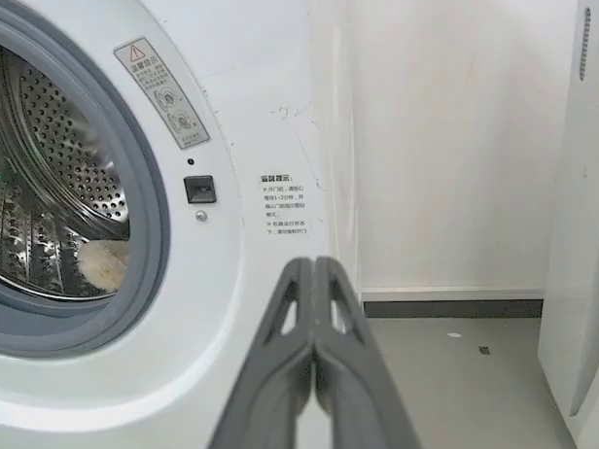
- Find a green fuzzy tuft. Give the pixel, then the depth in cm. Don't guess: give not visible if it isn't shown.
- not visible
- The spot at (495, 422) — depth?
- The camera is 72 centimeters from the spot at (495, 422).
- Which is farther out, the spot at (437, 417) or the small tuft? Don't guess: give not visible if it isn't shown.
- the spot at (437, 417)
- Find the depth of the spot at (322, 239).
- It's about 35 centimeters away.
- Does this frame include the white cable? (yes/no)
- no
